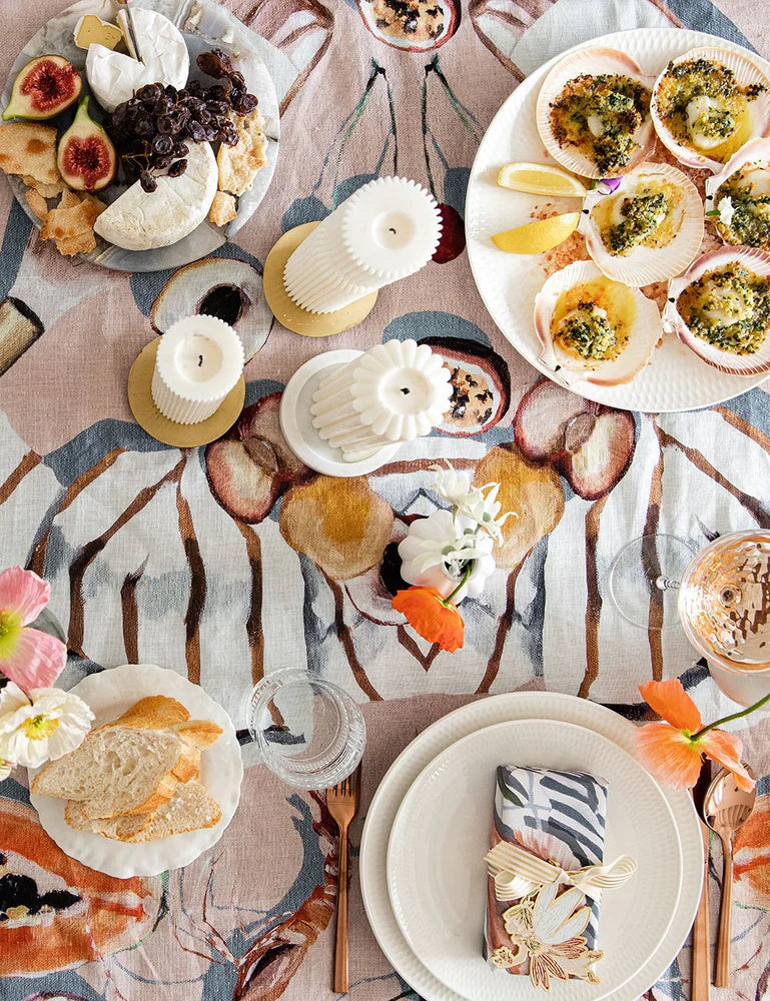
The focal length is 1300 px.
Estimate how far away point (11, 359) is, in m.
1.08
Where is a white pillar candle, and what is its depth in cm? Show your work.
Position in the image: (363, 245)
Endpoints: (289, 297), (432, 197)
Span in pixels = sqrt((432 - 289)**2 + (297 - 197)**2) = 174 px
True span ~ 13.0 cm
Distance from the camera = focal length * true span / span in pixels = 1300 * 13.0 / 174 = 97.1 cm
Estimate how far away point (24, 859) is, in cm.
104.4
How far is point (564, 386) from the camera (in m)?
1.10
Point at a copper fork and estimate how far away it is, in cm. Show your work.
Position in the image: (342, 819)
Endpoints: (338, 993), (358, 765)
Span in pixels = sqrt((358 - 338)**2 + (993 - 765)**2) = 229 px
True span ~ 18.6 cm
Distance from the camera = focal length * true span / span in pixels = 1300 * 18.6 / 229 = 105.6 cm
